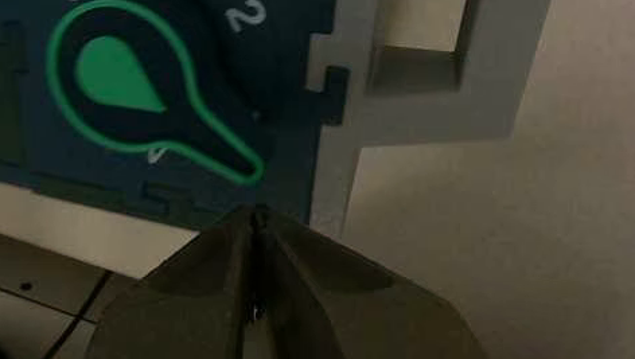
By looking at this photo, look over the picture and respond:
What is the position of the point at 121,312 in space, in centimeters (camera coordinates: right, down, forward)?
(-2.8, 1.9, 8.1)

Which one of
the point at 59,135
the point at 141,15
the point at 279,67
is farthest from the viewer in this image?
the point at 59,135

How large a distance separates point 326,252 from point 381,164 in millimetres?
157

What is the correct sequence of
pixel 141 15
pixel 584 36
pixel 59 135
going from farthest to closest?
pixel 584 36
pixel 59 135
pixel 141 15

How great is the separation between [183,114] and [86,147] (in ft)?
0.181

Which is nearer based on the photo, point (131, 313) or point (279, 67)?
point (131, 313)

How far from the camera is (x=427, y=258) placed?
28.4 centimetres

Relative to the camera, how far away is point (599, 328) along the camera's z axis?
28.6 cm

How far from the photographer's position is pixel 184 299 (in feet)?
0.287

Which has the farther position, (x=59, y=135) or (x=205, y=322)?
(x=59, y=135)

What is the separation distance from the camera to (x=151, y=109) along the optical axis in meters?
0.142

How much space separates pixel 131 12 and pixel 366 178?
157mm

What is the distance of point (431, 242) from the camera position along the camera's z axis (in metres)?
0.279

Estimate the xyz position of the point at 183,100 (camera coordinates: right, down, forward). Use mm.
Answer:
(-33, -20, 139)

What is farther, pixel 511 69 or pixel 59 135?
pixel 59 135

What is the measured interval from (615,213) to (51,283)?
1.449 feet

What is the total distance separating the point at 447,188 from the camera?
26.3 centimetres

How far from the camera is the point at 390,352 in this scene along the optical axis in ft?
0.252

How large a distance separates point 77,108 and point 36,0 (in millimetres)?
39

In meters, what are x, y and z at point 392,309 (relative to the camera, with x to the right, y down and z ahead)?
(0.010, 0.018, 0.086)

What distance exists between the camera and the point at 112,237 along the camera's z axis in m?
0.318

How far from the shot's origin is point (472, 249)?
27.6 cm

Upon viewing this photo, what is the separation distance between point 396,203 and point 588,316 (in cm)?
9.8
